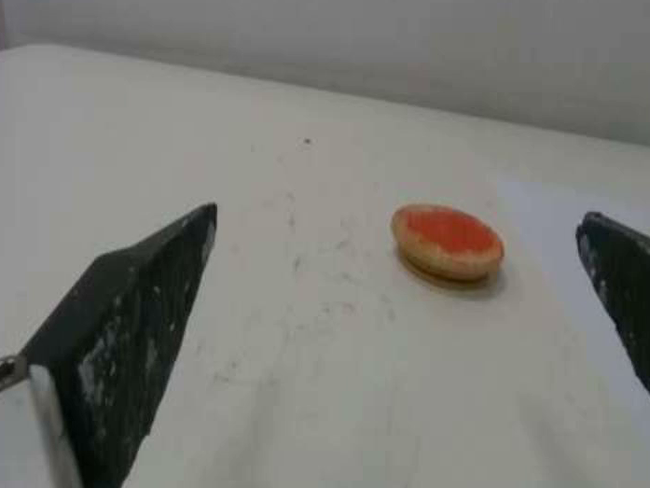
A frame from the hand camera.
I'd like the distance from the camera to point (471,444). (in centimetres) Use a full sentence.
Point (471,444) sits 18.4 centimetres from the camera.
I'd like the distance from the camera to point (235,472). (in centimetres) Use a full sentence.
Point (235,472) sits 16.8 centimetres from the camera.
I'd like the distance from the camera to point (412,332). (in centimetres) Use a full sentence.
Point (412,332) sits 23.6 centimetres from the camera.
